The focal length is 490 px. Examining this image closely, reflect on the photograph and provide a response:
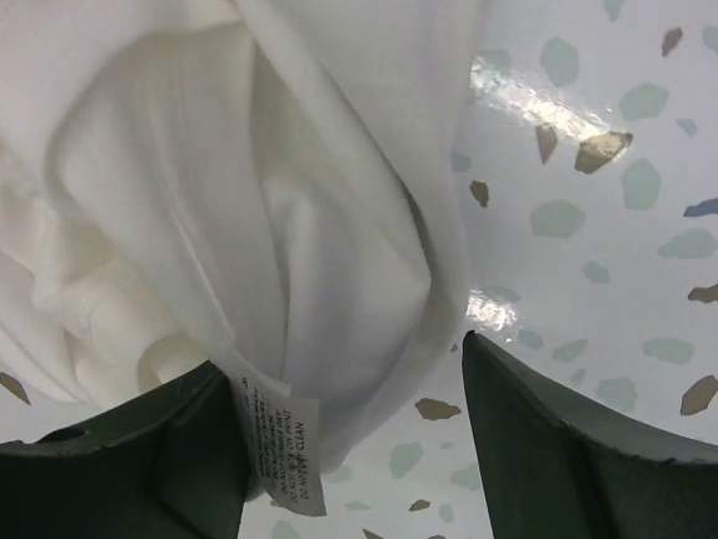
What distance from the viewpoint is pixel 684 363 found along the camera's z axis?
195 mm

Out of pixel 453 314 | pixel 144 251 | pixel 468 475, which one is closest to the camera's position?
pixel 144 251

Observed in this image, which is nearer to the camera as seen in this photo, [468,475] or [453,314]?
[453,314]

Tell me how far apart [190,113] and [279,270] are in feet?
0.167

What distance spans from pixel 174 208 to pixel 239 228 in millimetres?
18

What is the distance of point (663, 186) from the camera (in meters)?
0.174

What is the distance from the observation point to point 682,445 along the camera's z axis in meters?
0.067

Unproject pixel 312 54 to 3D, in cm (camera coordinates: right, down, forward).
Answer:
(-1.3, -6.1, 14.1)

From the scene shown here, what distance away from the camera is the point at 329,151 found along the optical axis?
14.6 cm

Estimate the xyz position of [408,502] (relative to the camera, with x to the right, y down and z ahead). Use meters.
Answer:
(0.023, 0.109, 0.226)

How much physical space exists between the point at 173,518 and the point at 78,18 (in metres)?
0.134

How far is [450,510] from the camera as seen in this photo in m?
0.226

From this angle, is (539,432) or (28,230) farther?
(28,230)

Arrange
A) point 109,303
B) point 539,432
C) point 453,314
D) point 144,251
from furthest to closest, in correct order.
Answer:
1. point 453,314
2. point 109,303
3. point 144,251
4. point 539,432

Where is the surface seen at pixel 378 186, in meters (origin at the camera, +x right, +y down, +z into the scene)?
(0.006, -0.024, 0.146)

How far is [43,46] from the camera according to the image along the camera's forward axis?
0.455 feet

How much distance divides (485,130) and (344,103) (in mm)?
56

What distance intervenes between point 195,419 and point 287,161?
8.4 cm

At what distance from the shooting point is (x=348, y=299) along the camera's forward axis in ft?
0.478

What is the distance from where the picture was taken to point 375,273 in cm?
14.8

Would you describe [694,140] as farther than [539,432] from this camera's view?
Yes

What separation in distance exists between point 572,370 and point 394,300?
0.320ft

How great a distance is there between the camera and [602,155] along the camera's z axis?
17.2cm
